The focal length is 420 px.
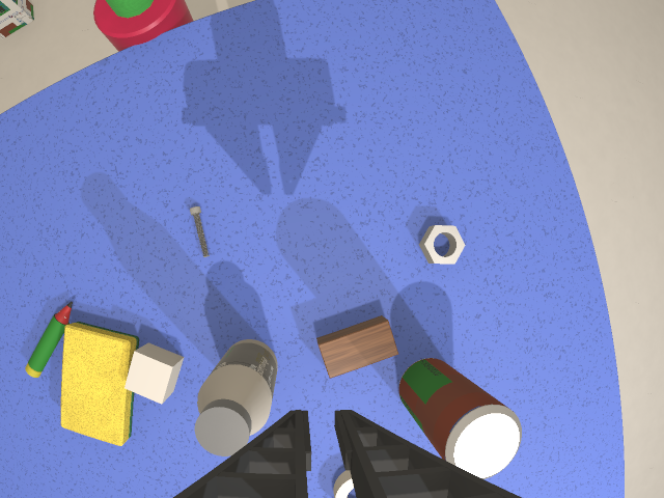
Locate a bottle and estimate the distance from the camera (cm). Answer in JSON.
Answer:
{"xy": [236, 397], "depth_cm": 22.5}

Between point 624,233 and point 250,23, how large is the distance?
1446 millimetres

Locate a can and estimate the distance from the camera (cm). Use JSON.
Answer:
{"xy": [460, 418], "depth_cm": 23.0}

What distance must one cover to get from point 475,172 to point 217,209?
233 mm

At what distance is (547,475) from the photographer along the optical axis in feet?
1.213

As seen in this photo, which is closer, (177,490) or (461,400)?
(461,400)

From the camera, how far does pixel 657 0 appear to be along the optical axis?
131.3 centimetres

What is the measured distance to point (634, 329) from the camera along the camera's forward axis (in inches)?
49.37

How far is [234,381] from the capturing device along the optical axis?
0.238m

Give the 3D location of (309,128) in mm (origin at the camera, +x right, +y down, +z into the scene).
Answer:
(-19, -105, 355)

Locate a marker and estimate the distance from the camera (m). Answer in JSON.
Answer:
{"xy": [48, 341], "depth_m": 0.315}

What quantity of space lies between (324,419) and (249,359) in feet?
0.375

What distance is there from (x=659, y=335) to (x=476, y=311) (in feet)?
4.864

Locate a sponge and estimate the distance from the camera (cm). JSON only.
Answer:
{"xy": [97, 382], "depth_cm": 31.1}

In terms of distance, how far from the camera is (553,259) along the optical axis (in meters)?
0.372

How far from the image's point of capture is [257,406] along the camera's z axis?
23.4 centimetres

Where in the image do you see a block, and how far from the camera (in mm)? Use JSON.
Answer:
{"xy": [357, 346], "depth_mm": 326}

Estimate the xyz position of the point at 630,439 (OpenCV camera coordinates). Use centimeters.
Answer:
(119.1, 73.9, 125.3)

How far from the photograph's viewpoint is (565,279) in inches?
14.68

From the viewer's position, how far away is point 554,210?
37.3 cm

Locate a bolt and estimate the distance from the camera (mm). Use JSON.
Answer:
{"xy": [199, 229], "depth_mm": 339}
